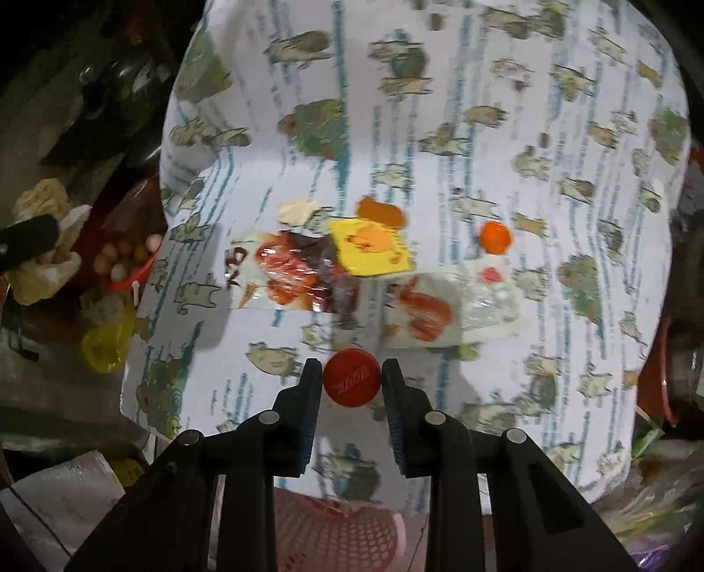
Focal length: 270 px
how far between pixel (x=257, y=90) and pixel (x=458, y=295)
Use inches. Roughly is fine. about 10in
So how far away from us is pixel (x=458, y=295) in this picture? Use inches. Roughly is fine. about 8in
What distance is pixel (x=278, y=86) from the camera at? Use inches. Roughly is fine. about 7in
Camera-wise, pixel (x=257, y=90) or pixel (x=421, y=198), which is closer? pixel (x=257, y=90)
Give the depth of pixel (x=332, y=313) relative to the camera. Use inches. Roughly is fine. about 8in
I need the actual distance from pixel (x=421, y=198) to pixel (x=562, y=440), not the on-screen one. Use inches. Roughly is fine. about 10in
